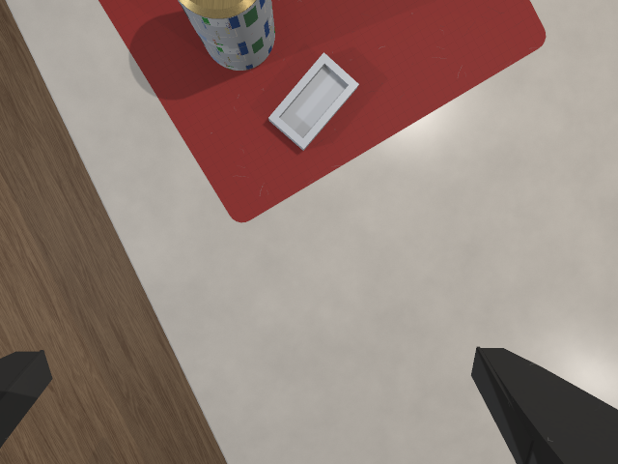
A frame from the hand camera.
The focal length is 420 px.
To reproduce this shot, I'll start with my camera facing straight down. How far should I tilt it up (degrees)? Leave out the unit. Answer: 5
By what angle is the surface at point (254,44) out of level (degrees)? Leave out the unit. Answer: 90
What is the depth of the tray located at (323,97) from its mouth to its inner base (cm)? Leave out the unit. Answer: 0.8
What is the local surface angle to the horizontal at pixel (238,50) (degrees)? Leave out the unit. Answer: 90
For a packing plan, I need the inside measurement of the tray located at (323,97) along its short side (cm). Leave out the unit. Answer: 2.9
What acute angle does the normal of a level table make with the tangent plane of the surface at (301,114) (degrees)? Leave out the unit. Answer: 90
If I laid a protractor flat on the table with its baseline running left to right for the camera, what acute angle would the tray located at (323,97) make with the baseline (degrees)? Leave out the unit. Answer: 49
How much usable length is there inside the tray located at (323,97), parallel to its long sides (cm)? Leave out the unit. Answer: 6.4
